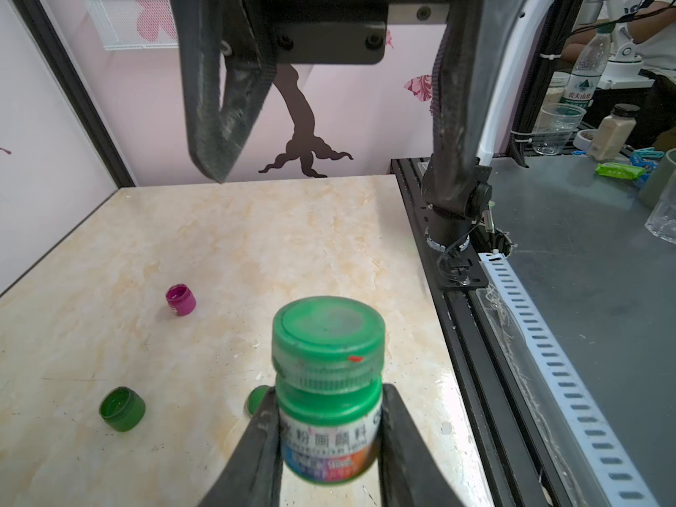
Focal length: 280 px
Estimate the camera's range to the point at <429, 470>. I need it in centimeters. Roughly is fine.
=> 7 cm
Need to know the nearer one: the point at <389, 451> or the point at <241, 411>.
=> the point at <389, 451>
Which has the larger depth value, the point at <594, 346> or the point at <225, 211>?
=> the point at <225, 211>
What's the depth of the point at <194, 273> in this frame in centimeters? Roughly is fine.
=> 47 cm
What's the distance from my viewpoint to the point at <299, 319> in centimeters? Roughly is fine.
=> 9 cm
How far from the point at <389, 451> is the point at <594, 346> in centimeters? Roughly is fine.
=> 41 cm
Let me check the distance from the point at <194, 273> to the point at <429, 470>. I need it in centimeters. Roughly is fine.
=> 49 cm
